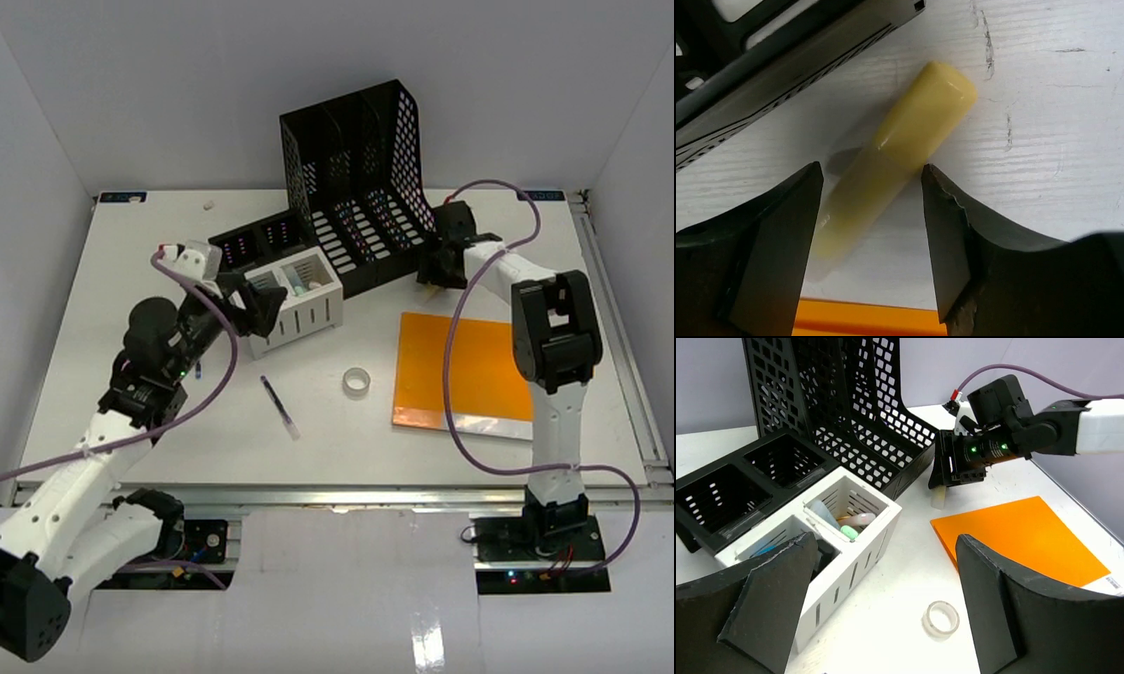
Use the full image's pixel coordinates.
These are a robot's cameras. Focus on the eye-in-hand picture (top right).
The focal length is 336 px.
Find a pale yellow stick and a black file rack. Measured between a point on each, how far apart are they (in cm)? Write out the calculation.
Pale yellow stick: at (894, 156), depth ≈ 13.4 cm
Black file rack: at (740, 28), depth ≈ 13.8 cm
Difference across the image ≈ 8.3 cm
Depth difference = 13.8 - 13.4 = 0.4 cm
Straight-line distance = sqrt(difference across the image^2 + depth difference^2) = sqrt(8.3^2 + 0.4^2) = 8.3 cm
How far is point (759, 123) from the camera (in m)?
0.152
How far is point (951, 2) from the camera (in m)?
0.130
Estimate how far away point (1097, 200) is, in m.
0.145
